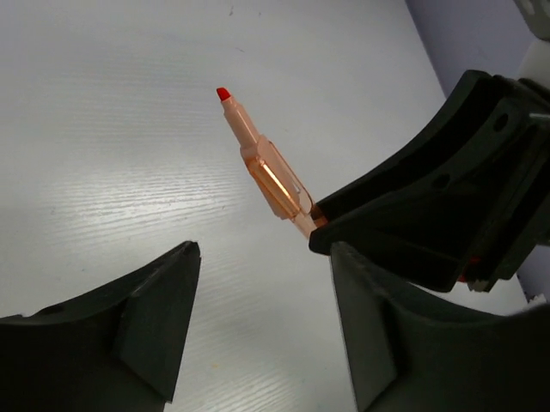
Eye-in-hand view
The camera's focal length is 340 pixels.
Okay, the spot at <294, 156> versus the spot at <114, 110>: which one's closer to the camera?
The spot at <114, 110>
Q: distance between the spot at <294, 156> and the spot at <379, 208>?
22.3 cm
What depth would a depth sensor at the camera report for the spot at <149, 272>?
10.5 cm
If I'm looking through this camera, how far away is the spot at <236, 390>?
27.3 cm
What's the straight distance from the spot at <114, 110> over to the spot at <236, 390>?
25.6 cm
